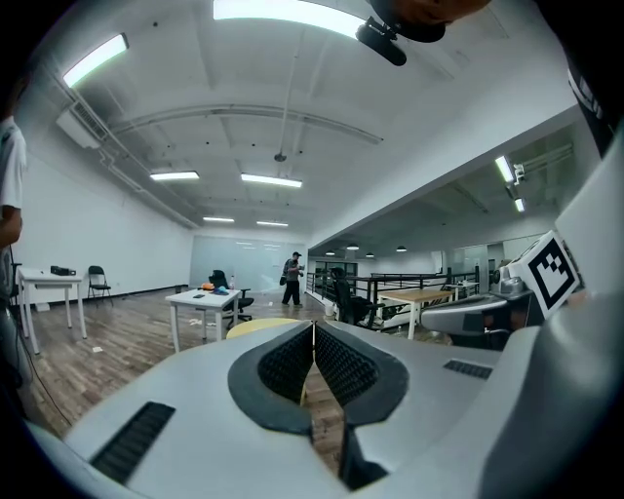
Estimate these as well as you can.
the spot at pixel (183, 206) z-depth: 425.3 cm
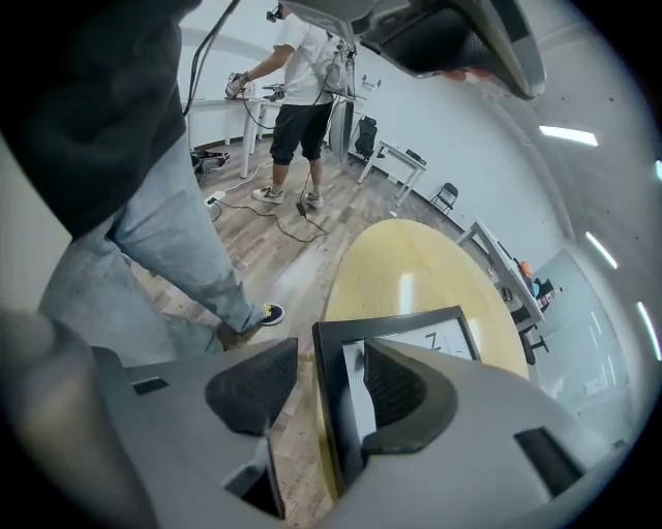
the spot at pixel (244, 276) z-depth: 84.4 cm
